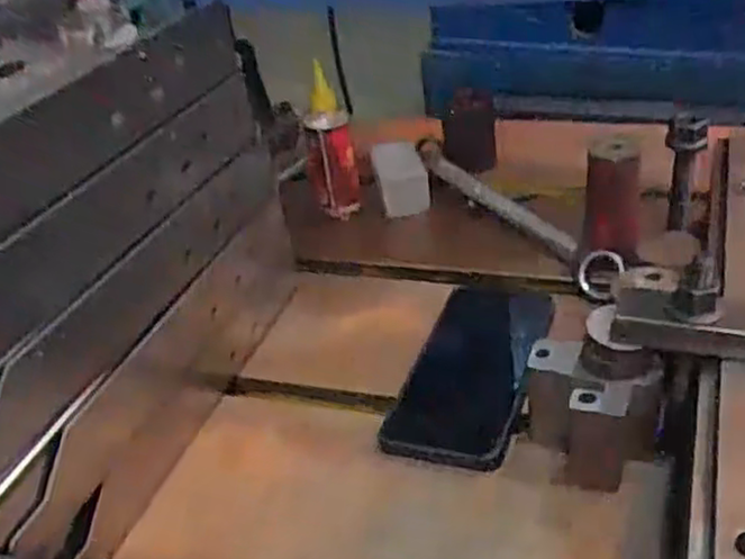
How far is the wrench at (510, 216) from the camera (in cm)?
68.7
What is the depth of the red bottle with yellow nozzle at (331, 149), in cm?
69.4
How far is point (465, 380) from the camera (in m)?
0.530
